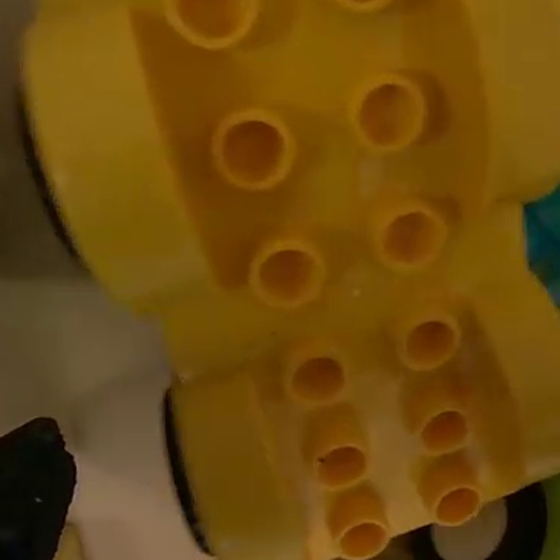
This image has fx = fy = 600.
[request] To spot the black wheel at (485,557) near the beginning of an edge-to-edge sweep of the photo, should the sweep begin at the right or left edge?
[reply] right
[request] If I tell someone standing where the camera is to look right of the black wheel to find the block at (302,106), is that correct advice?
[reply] no
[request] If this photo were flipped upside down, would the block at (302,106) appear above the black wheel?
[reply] no
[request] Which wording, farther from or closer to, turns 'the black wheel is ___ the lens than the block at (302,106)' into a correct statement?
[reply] farther from
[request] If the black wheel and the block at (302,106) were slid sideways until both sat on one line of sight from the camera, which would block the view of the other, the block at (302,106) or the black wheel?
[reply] the block
